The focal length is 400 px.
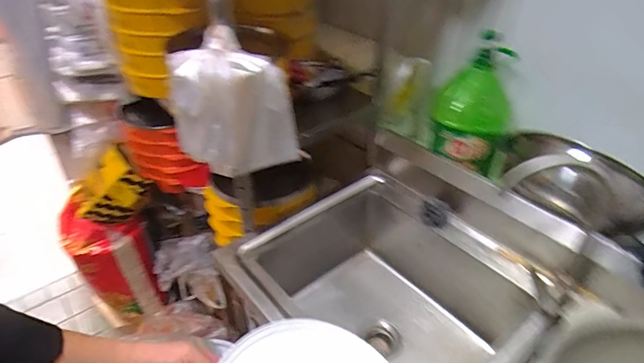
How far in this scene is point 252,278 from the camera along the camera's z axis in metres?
1.03

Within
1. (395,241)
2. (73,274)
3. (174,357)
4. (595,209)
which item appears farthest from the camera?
(73,274)

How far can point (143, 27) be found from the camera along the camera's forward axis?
3.363 feet

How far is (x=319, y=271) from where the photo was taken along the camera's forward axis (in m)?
1.19

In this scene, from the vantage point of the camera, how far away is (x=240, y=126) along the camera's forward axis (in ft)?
2.51

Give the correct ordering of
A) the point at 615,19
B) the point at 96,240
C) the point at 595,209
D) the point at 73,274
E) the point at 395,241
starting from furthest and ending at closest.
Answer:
the point at 73,274 → the point at 96,240 → the point at 395,241 → the point at 615,19 → the point at 595,209

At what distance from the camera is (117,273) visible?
59.24 inches

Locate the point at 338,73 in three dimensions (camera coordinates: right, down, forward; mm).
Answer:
(45, -300, 1111)

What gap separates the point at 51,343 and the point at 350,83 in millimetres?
896

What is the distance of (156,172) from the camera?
1474mm

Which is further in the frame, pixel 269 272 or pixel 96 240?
pixel 96 240

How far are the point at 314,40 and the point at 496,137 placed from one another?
0.57 metres

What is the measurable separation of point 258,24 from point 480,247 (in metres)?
0.83

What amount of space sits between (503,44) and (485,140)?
239 millimetres

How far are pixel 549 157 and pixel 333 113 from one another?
0.55 metres

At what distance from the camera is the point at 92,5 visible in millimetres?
1191

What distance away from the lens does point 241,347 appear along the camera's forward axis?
552mm

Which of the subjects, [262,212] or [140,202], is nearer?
[262,212]

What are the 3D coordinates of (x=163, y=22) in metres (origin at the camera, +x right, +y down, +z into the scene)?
(-0.409, -0.408, 1.023)

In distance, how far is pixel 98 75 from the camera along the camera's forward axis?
1.34m

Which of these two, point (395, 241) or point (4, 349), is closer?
point (4, 349)

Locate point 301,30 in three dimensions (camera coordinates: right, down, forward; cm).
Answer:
(-6.1, -45.8, 121.3)

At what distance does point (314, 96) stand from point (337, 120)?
93 millimetres
